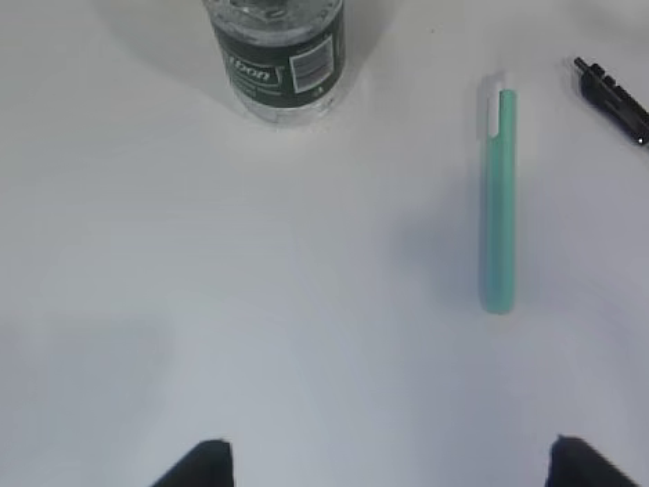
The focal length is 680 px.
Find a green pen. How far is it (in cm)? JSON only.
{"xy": [501, 215], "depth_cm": 34.6}
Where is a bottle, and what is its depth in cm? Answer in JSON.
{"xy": [282, 47], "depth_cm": 28.1}
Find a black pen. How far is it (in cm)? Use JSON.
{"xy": [599, 89], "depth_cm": 36.2}
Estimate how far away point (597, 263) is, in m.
0.35
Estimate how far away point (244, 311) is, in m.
0.34
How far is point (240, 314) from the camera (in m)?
0.34
